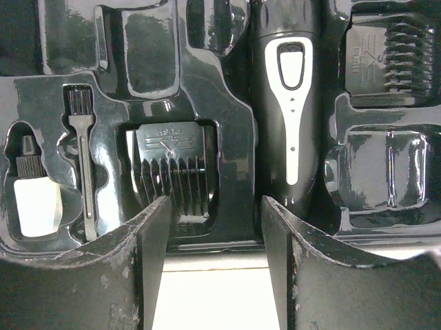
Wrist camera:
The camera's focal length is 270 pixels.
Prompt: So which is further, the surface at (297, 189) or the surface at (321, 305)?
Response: The surface at (297, 189)

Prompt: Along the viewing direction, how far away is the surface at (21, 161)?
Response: Around 5 in

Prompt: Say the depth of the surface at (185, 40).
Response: Around 5 in

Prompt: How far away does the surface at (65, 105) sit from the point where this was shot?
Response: Around 5 in

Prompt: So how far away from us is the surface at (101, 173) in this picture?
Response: Around 5 in

